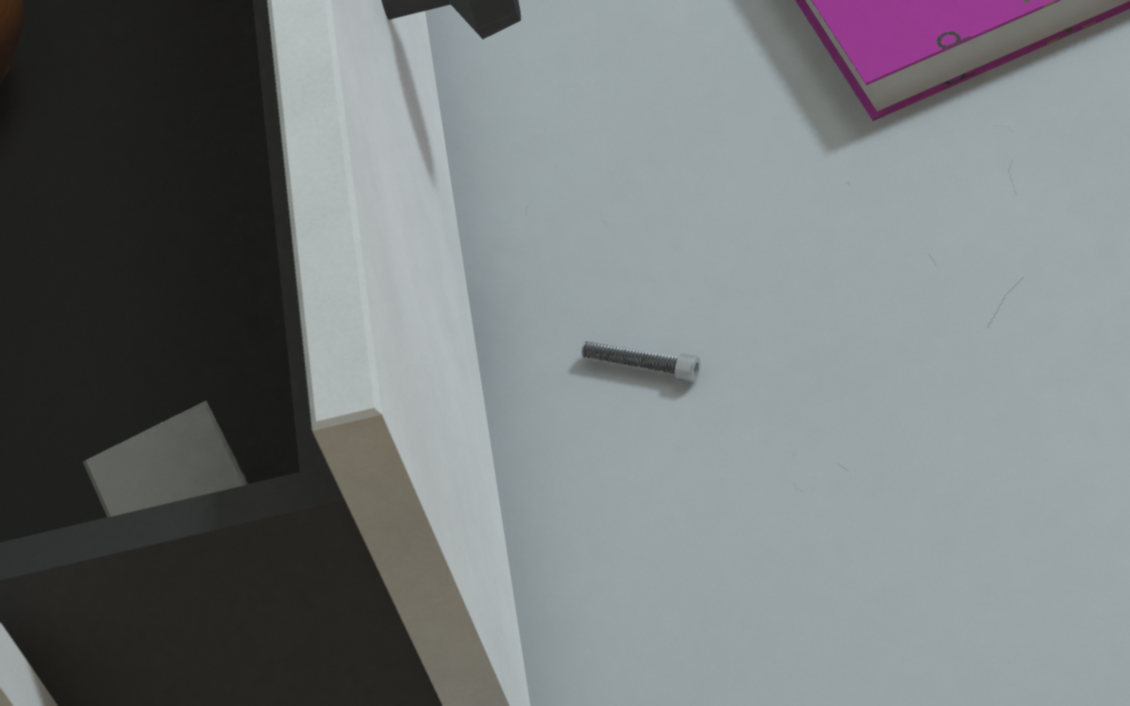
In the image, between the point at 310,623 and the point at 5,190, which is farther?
the point at 5,190

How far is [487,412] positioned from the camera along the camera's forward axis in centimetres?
65.6

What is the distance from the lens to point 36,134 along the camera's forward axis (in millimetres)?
714

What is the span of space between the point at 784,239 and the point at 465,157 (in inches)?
3.36

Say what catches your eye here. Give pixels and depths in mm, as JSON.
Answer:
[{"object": "bolt", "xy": [643, 359], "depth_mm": 650}]

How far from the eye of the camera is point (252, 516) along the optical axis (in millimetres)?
502

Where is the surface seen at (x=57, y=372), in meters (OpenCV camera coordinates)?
(-0.117, 0.005, 0.667)

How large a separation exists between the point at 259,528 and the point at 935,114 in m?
0.243

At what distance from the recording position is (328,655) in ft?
1.764

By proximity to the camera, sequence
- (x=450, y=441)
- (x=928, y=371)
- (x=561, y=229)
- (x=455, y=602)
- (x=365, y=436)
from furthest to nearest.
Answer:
1. (x=561, y=229)
2. (x=928, y=371)
3. (x=450, y=441)
4. (x=455, y=602)
5. (x=365, y=436)

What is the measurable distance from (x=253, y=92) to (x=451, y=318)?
0.122m

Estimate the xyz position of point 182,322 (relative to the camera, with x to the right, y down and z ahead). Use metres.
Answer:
(-0.089, -0.007, 0.669)

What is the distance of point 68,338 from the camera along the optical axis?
673 millimetres

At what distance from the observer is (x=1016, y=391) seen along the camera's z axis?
2.069 feet

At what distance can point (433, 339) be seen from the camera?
0.572 metres

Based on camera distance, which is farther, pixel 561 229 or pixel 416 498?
pixel 561 229

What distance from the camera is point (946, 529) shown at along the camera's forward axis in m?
0.613

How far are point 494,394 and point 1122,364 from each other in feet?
0.462
